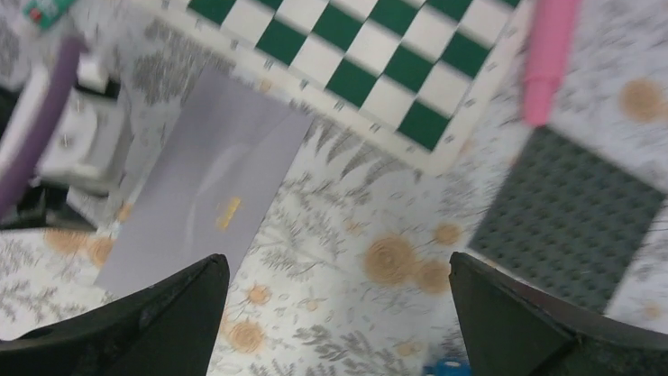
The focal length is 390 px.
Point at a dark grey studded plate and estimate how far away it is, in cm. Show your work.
Pixel: (562, 228)
Edge pixels: (503, 185), (632, 258)
Apparent size = √((632 − 503)² + (258 − 185)²) = 148 px
Physical size ≈ 12.4 cm
Depth = focal length × physical size ÷ apparent size = 390 × 12.4 ÷ 148 = 32.7 cm
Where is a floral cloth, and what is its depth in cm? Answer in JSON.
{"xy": [340, 320], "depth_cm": 34.0}
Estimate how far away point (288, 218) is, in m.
0.34
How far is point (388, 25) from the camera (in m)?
0.35
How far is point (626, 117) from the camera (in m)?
0.34
